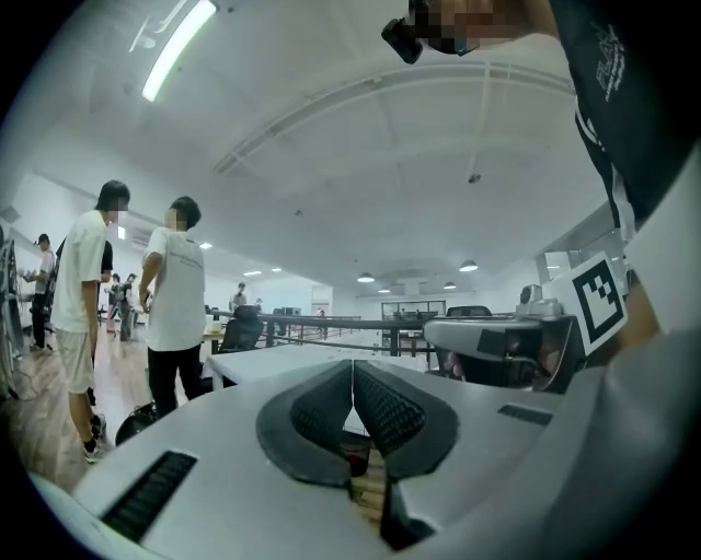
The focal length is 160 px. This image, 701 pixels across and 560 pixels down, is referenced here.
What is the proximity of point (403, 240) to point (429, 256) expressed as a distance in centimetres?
127.4

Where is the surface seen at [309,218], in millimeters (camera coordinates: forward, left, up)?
(4034, 1098, 1587)

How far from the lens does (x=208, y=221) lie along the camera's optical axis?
2.297 metres

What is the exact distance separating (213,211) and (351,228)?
318.4 centimetres

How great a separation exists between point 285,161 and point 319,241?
2769mm

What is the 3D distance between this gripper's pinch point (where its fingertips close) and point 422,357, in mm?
1237

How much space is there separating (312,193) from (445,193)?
274.7 cm

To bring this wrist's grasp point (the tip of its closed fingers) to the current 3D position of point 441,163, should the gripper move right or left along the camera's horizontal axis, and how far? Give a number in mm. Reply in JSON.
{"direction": "right", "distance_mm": 1534}

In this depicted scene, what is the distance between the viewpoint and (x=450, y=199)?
9.724 feet

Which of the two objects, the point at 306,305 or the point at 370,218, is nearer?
the point at 370,218

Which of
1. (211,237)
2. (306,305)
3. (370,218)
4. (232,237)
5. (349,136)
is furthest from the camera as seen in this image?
(306,305)

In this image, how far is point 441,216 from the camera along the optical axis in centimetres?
346.9

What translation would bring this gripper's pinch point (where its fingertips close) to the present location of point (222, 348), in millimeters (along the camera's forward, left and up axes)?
(1315, 1384, -680)

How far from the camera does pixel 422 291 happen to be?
6.651 metres

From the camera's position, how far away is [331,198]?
133.87 inches

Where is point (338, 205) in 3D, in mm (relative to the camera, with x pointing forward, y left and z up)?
(3575, 301, 1709)

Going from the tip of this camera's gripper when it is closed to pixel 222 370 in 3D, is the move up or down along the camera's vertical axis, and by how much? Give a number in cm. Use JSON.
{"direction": "down", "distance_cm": 45.3}

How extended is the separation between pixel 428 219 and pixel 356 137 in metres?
2.483

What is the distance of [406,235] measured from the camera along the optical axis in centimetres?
437.4

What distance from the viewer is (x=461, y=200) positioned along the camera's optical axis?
2898mm

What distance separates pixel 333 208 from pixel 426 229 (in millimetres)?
2421

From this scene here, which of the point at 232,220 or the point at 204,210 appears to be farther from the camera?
the point at 232,220

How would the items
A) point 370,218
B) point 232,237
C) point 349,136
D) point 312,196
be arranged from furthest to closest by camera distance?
point 370,218 → point 312,196 → point 232,237 → point 349,136

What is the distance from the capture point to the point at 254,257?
3.324 m

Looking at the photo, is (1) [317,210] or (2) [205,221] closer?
(2) [205,221]

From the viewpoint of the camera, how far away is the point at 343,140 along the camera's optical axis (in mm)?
2144

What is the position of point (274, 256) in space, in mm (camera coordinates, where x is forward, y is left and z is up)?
(3798, 1898, 569)
